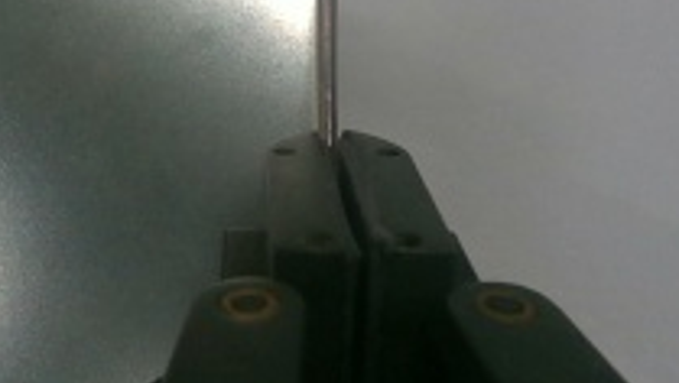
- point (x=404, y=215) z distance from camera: 85 mm.
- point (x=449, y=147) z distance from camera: 188 mm.
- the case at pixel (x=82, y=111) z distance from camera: 116 mm.
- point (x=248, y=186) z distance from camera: 114 mm.
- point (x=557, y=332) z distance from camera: 71 mm.
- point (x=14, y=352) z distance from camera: 107 mm.
